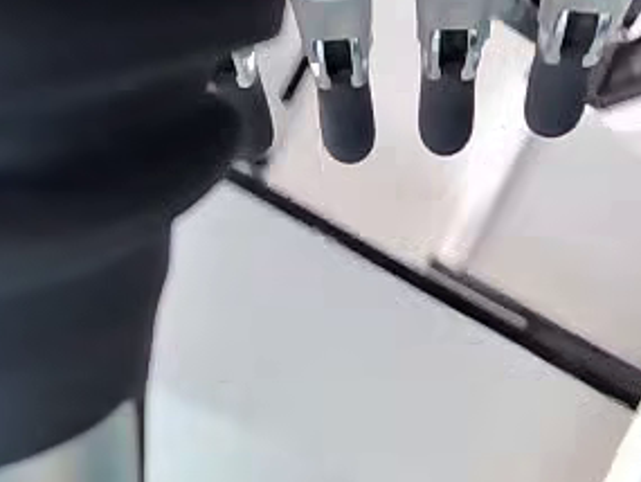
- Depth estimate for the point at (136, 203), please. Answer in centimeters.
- 7.5 cm
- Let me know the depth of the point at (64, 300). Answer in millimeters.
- 87 mm
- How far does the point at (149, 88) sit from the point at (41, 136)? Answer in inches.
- 0.4 in
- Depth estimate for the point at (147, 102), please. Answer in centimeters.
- 7.1 cm
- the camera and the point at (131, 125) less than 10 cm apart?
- yes
